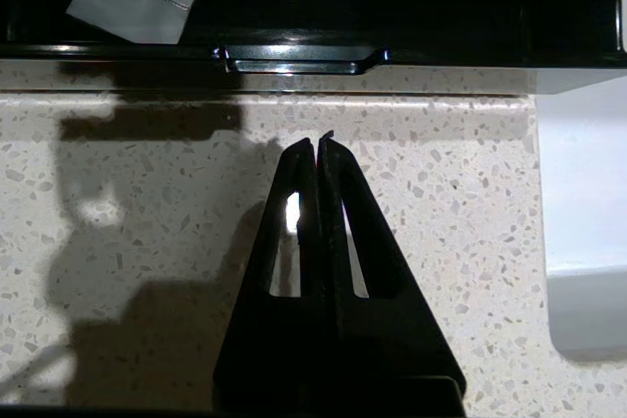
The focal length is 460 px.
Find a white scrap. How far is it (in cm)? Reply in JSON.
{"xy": [131, 15], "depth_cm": 16.3}
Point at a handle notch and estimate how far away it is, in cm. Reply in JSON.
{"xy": [302, 65], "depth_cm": 13.8}
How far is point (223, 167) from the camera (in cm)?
18.0
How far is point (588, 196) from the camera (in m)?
0.338
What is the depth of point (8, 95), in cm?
17.3
